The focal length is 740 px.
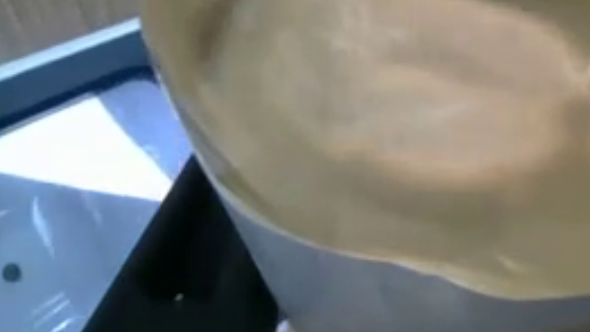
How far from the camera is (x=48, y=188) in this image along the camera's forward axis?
0.675 ft

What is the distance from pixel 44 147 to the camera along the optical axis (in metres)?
0.207

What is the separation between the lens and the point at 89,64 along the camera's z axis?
0.716ft

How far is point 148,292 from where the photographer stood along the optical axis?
0.281 feet

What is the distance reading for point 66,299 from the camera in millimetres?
201

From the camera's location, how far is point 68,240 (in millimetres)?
206
